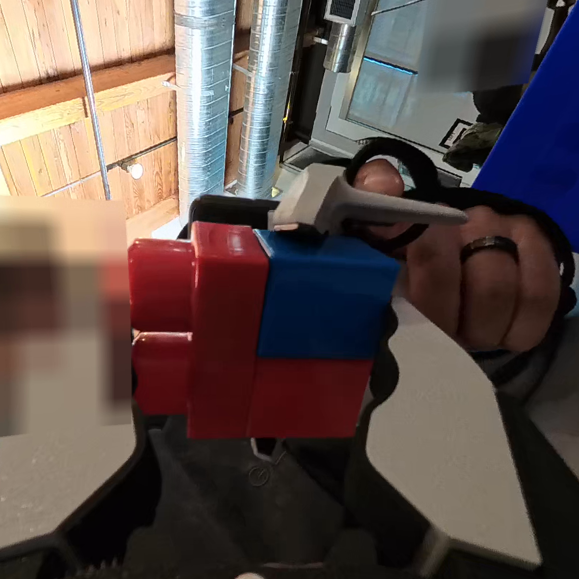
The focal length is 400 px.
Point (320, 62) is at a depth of 4.76 m.
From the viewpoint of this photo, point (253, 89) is 3.59 m away.
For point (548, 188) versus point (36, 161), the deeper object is point (36, 161).
